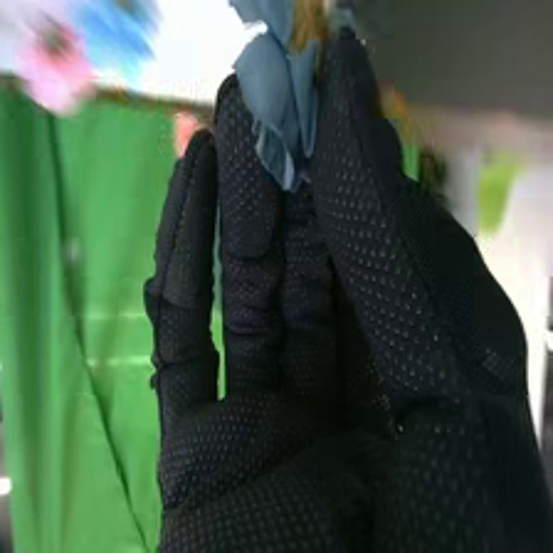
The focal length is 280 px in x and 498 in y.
Prompt: Camera-to-pink flower located at (55, 72) range? I need it in cm.
Response: 20.5

Prompt: is the point at (149, 327) further away than 300 cm from cam
Response: nope

Prompt: camera to the point at (146, 267) distance pls
I need it in cm.
Response: 122.6

